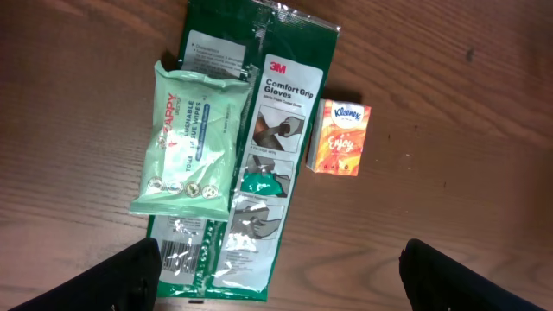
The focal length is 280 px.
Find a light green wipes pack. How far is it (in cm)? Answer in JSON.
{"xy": [199, 102], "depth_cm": 22.6}
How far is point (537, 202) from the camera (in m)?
0.431
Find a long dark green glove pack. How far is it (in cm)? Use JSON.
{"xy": [254, 42], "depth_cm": 25.0}
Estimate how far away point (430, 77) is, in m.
0.326
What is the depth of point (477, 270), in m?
0.427
